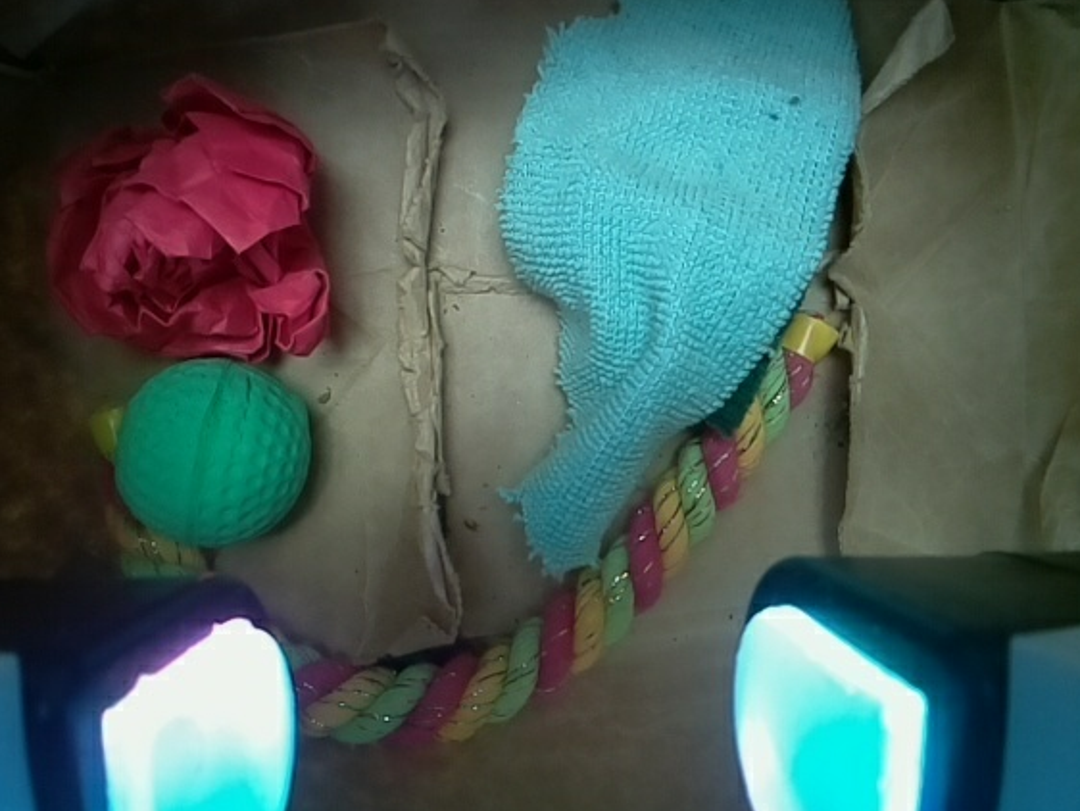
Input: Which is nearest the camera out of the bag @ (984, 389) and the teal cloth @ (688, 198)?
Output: the teal cloth
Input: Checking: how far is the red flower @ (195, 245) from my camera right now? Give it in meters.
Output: 0.109m
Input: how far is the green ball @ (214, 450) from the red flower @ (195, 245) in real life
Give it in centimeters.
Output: 4.3cm
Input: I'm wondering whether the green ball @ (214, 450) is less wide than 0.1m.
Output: yes
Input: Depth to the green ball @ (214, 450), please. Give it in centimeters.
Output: 12.9cm
